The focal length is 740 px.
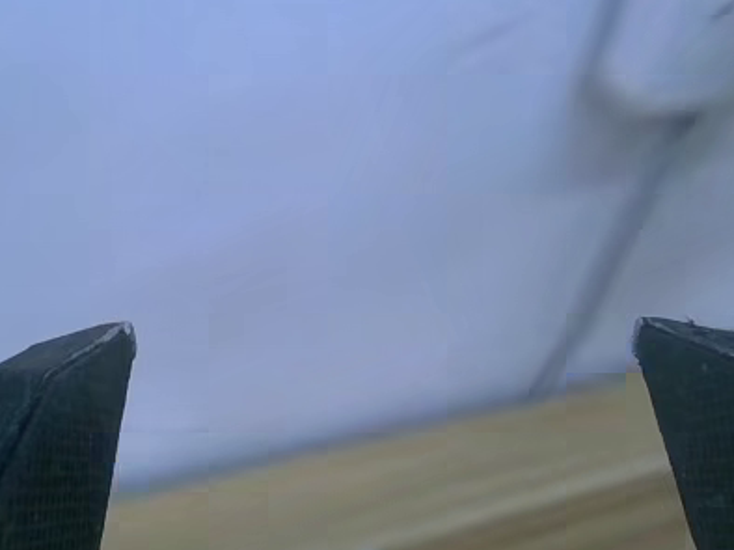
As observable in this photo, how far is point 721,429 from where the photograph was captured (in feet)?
0.27

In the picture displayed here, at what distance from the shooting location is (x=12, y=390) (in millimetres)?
71

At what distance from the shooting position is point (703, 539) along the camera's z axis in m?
0.09

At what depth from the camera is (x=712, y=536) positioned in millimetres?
85

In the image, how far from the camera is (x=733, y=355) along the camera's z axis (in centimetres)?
8.3

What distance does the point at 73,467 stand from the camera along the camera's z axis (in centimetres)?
7.7
